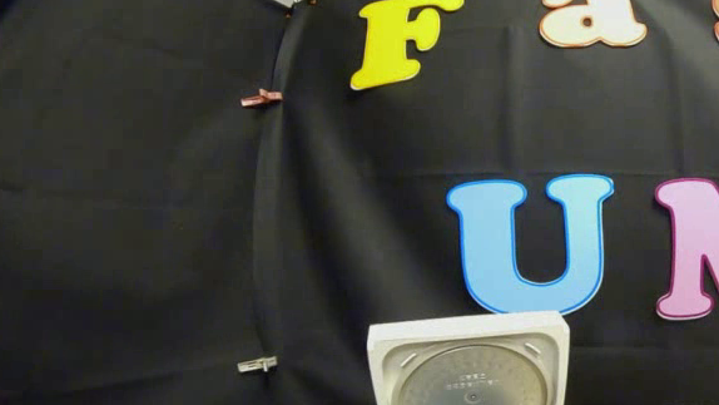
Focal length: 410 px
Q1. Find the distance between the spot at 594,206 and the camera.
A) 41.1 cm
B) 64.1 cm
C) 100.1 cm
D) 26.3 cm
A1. B

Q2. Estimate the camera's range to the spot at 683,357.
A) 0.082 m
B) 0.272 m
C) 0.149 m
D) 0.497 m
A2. D

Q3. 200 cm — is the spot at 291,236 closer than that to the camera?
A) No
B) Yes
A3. B

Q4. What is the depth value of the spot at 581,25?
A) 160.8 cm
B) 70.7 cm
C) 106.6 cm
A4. B

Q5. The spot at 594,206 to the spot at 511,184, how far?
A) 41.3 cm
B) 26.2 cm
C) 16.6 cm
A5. C

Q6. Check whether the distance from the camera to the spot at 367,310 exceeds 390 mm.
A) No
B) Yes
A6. B

